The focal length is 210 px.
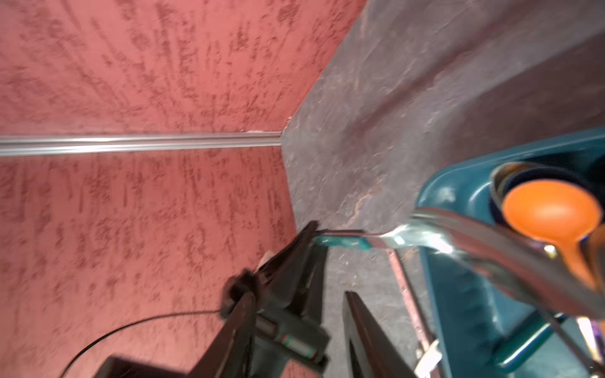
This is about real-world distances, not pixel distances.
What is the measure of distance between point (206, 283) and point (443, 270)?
57.4 cm

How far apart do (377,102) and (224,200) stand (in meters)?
0.501

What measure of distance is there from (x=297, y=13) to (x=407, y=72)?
7.68 inches

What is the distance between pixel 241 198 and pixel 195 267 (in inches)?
8.50

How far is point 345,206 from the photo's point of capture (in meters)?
0.411

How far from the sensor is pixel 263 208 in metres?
0.689

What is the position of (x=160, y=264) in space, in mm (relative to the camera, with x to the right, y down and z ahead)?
(-359, 194, 551)

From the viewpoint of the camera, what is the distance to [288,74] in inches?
18.38

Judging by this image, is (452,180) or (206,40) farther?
(206,40)

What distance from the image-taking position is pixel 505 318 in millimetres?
200

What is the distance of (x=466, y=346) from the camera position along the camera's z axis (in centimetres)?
19.8

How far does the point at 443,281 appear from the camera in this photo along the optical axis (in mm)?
202

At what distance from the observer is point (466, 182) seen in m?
0.186

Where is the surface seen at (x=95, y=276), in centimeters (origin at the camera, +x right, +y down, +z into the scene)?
(-47.7, 20.0, 49.7)

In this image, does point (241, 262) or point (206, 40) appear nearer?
point (206, 40)

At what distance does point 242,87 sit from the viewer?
47.6 cm

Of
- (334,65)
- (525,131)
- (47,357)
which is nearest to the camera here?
(525,131)
